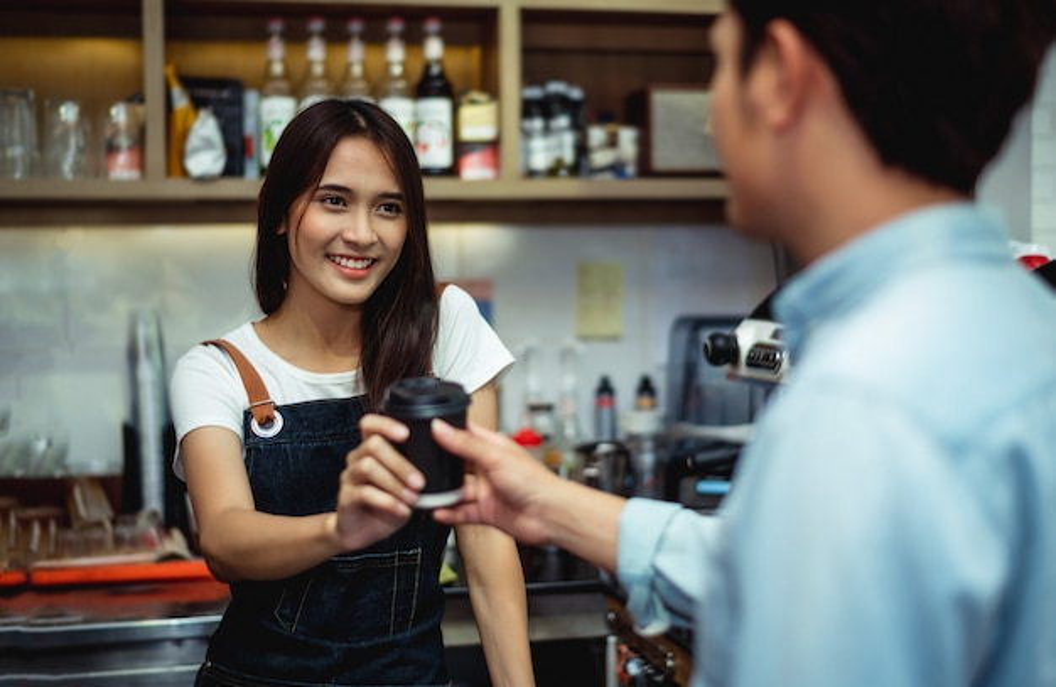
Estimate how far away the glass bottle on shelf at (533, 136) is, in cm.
287.3
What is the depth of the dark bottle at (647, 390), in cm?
309.8
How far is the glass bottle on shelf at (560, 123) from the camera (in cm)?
289.6
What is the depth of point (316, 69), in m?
2.828
